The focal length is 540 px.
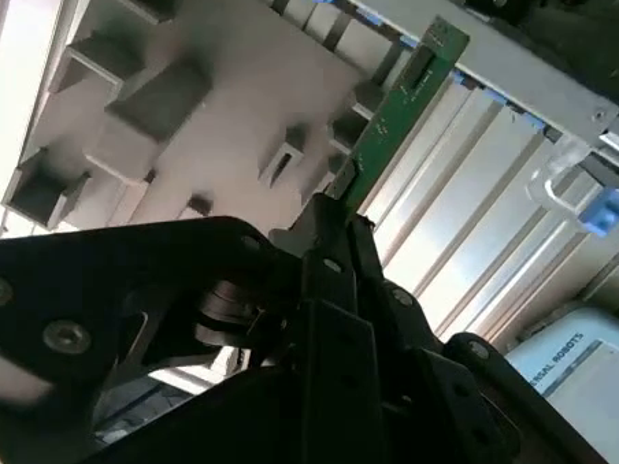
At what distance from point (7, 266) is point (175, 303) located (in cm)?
3.3

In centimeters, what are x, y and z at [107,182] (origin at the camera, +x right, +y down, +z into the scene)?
(-14.9, -3.6, 40.0)

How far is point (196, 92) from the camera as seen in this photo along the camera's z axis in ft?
1.135

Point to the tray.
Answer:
(206, 101)

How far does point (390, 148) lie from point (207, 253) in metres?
0.077

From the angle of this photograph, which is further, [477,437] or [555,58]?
[555,58]

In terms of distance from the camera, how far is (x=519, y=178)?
39.8 cm

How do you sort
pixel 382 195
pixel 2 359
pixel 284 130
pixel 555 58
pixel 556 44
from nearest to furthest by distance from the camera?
pixel 2 359 → pixel 555 58 → pixel 556 44 → pixel 284 130 → pixel 382 195

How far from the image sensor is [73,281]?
83 mm

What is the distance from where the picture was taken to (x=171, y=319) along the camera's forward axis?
106 mm

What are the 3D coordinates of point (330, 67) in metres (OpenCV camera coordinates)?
(0.014, -0.107, 0.360)

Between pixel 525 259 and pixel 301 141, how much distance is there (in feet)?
0.657

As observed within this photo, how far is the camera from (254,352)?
114mm

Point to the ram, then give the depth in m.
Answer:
[399, 107], 0.161 m

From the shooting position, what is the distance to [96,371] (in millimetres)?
71

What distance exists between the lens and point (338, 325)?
0.317 feet

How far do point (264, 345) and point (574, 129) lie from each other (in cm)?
15.8

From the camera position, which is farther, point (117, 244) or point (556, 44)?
point (556, 44)

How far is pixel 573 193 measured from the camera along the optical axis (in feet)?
0.823
